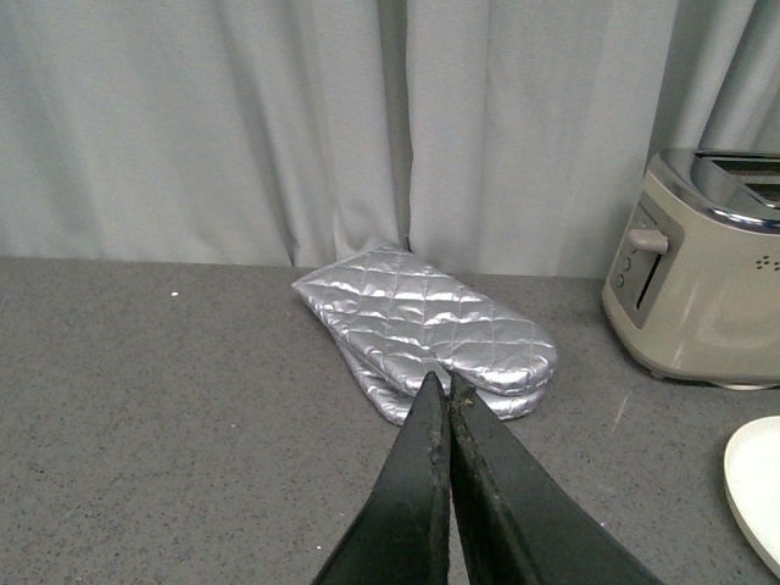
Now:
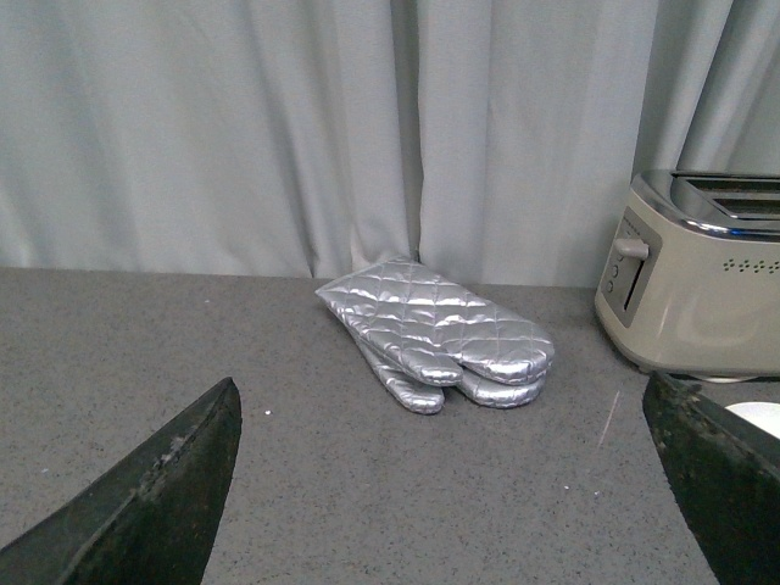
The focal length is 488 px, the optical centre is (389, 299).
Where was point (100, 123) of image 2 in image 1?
[46, 93]
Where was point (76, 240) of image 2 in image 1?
[31, 225]
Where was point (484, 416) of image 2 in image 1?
hidden
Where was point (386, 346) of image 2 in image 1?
[368, 351]
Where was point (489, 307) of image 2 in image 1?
[484, 304]
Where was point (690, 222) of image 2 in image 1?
[718, 212]
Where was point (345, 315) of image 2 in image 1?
[323, 312]
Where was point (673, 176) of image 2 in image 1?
[697, 156]
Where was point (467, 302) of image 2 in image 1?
[460, 298]
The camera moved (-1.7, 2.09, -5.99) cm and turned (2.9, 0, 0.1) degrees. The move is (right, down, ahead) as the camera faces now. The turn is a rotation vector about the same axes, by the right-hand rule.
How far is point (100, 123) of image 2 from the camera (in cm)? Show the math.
Match in image 1: (46, 93)
Lens distortion: small
Without the rotation = (46, 93) rotated by (-2.9, 0, -0.1) degrees = (52, 122)
Disparity in x = 52 - 100 = -48 px
Pixels from centre = 52 - 389 = -337 px
Depth = (focal length * move right - pixels from centre * move ahead) / disparity = (488 * (-1.7) - (-337) * (-5.99)) / (-48) = (-829.6 - 2018.63) / (-48) = -2848.23 / (-48) = 59.3 cm
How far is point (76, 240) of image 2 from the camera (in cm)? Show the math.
Match in image 1: (31, 225)
Lens distortion: small
Without the rotation = (31, 225) rotated by (-2.9, 0, -0.1) degrees = (33, 251)
Disparity in x = 33 - 76 = -43 px
Pixels from centre = 33 - 389 = -356 px
Depth = (focal length * move right - pixels from centre * move ahead) / disparity = (488 * (-1.7) - (-356) * (-5.99)) / (-43) = (-829.6 - 2132.44) / (-43) = -2962.04 / (-43) = 68.9 cm
